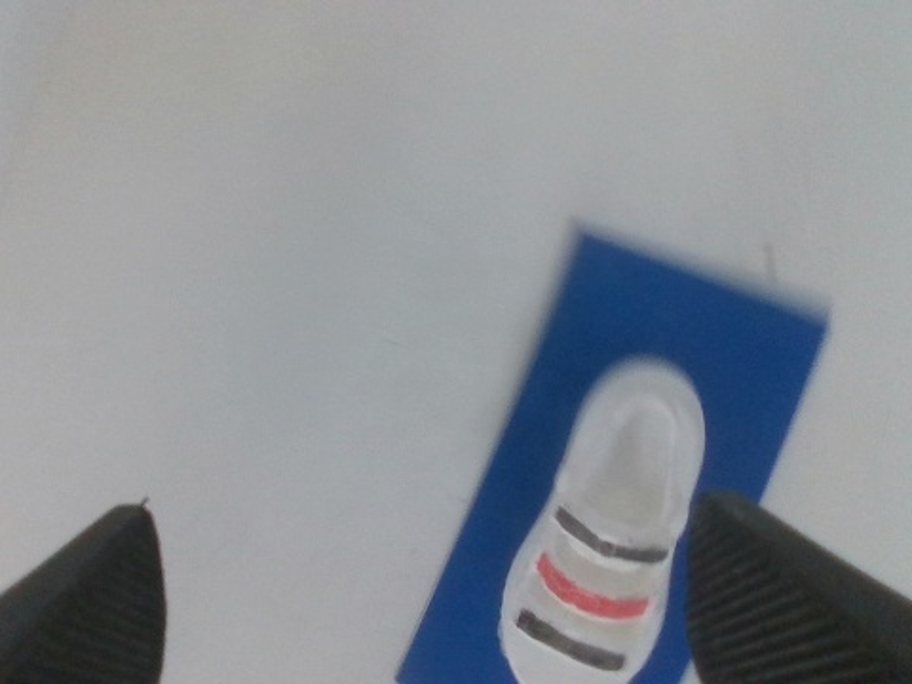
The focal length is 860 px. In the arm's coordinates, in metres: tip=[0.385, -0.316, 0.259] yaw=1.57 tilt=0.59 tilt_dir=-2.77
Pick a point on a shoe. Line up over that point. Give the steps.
Shoe: pixel (588, 582)
Where the gripper would land: (556, 502)
Offset right in the image ≈ 0.010 m
Offset up in the image ≈ -0.031 m
Image right, in the arm's axes = (cos(yaw), sin(yaw)) = (cos(1.57), sin(1.57)) = (0.001, 1.000)
Image up, in the arm's axes = (-sin(yaw), cos(yaw)) = (-1.000, 0.001)
Move = offset right × image right + offset up × image up = 0.010 × (0.001, 1.000) + (-0.031) × (-1.000, 0.001) = (0.031, 0.010) m
Goal = tip + move = (0.385, -0.316) + (0.031, 0.010) = (0.416, -0.306) m
Length of the move = √(0.031² + 0.010²) = 0.033 m
Lined up before the move (within 0.02 m)? 0.033 ≥ 0.02, so no
